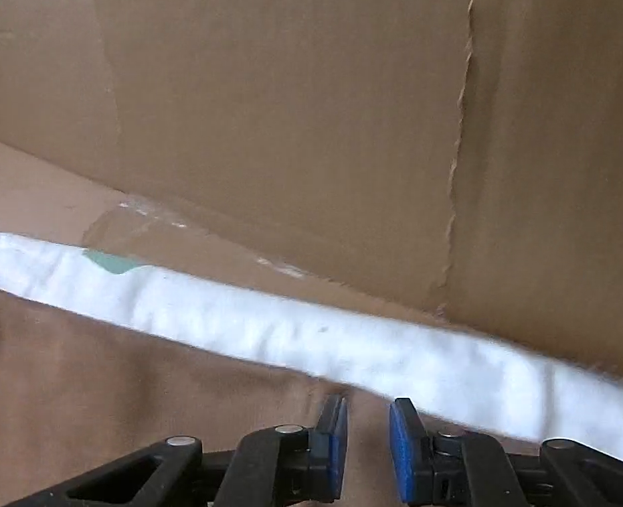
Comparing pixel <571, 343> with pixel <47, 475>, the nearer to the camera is pixel <47, 475>.
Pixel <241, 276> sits 9.6 inches from the camera.
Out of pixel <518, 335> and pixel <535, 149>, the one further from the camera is pixel <518, 335>.
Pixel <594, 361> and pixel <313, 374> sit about 4.9 inches from each other.
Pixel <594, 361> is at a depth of 7.5 inches.
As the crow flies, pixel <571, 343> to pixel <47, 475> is 8.8 inches.
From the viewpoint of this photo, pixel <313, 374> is 7.5 inches away.
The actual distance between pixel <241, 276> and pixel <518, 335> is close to 5.3 inches.
